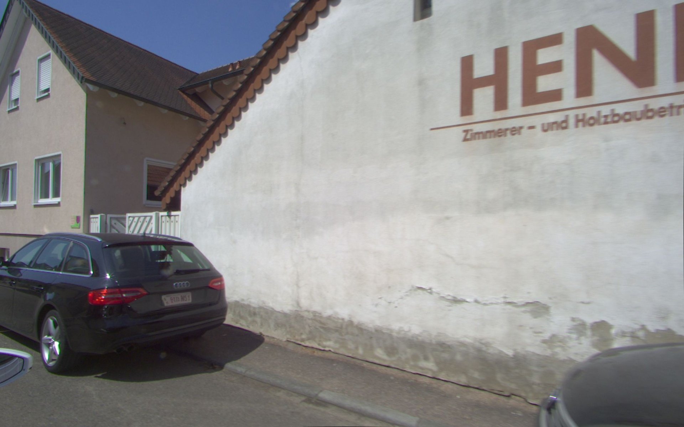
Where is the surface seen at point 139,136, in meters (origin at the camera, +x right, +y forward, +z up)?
(-6.10, 10.52, 2.43)

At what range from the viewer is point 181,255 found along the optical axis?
5.22m

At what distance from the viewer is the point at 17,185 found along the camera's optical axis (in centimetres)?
1219

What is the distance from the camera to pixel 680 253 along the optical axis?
8.53 feet

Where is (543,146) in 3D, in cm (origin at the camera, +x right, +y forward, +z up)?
(180, 313, 63)

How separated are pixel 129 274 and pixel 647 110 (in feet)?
18.2

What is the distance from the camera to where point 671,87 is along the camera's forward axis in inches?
105

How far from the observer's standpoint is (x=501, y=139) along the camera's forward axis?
10.9 ft

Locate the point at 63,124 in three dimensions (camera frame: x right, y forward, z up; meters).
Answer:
(-7.98, 10.03, 2.63)

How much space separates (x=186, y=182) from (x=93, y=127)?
17.8 ft

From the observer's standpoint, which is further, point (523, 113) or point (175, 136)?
point (175, 136)

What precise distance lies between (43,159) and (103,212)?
3353 millimetres

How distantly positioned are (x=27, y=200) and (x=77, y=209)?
10.7 ft

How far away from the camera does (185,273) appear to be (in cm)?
410

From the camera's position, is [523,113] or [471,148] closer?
[523,113]

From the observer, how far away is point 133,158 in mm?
10400

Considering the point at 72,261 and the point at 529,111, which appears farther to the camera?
the point at 72,261

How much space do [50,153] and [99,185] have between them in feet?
7.93

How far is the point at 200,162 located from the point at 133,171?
587cm

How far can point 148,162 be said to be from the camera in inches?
427

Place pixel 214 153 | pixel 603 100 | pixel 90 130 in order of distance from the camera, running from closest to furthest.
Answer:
pixel 603 100 < pixel 214 153 < pixel 90 130

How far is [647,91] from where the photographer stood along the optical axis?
2.75 metres

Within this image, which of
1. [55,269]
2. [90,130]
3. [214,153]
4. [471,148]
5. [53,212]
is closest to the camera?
[471,148]
